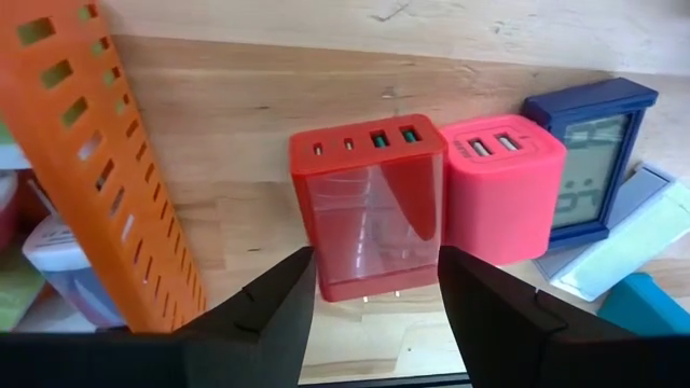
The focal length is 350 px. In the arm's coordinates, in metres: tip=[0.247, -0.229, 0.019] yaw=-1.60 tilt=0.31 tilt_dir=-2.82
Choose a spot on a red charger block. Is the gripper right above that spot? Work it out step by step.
Red charger block: pixel (367, 199)
Where the gripper would land: (378, 251)
Gap right in the picture ≈ -0.004 m
Gap up in the picture ≈ 0.020 m
Picture right, in the arm's axes = (cos(yaw), sin(yaw)) = (cos(-1.60), sin(-1.60)) = (-0.029, -1.000)
Picture up, in the arm's axes = (-sin(yaw), cos(yaw)) = (1.000, -0.029)
Move = gap right × picture right + gap up × picture up = -0.004 × (-0.029, -1.000) + 0.020 × (1.000, -0.029) = (0.020, 0.003) m
Target = tip + move = (0.247, -0.229) + (0.020, 0.003) = (0.267, -0.226) m
Distance to move = √(0.020² + 0.003²) = 0.02022 m
Lined up (within 0.02 m)? 0.02022 ≥ 0.02, so no
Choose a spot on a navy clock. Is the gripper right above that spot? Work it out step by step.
Navy clock: pixel (593, 162)
Where the gripper would land: (378, 251)
Gap right in the picture ≈ 0.077 m
Gap up in the picture ≈ 0.019 m
Picture right, in the arm's axes = (cos(yaw), sin(yaw)) = (cos(-1.60), sin(-1.60)) = (-0.029, -1.000)
Picture up, in the arm's axes = (-sin(yaw), cos(yaw)) = (1.000, -0.029)
Move = gap right × picture right + gap up × picture up = 0.077 × (-0.029, -1.000) + 0.019 × (1.000, -0.029) = (0.017, -0.078) m
Target = tip + move = (0.247, -0.229) + (0.017, -0.078) = (0.264, -0.307) m
Distance to move = √(0.017² + (-0.078)²) = 0.080 m
Lined up (within 0.02 m)? 0.080 ≥ 0.02, so no
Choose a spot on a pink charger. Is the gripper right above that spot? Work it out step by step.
Pink charger: pixel (501, 189)
Where the gripper would land: (378, 251)
Gap right in the picture ≈ 0.033 m
Gap up in the picture ≈ 0.025 m
Picture right, in the arm's axes = (cos(yaw), sin(yaw)) = (cos(-1.60), sin(-1.60)) = (-0.029, -1.000)
Picture up, in the arm's axes = (-sin(yaw), cos(yaw)) = (1.000, -0.029)
Move = gap right × picture right + gap up × picture up = 0.033 × (-0.029, -1.000) + 0.025 × (1.000, -0.029) = (0.024, -0.034) m
Target = tip + move = (0.247, -0.229) + (0.024, -0.034) = (0.271, -0.263) m
Distance to move = √(0.024² + (-0.034)²) = 0.042 m
Lined up (within 0.02 m)? 0.042 ≥ 0.02, so no
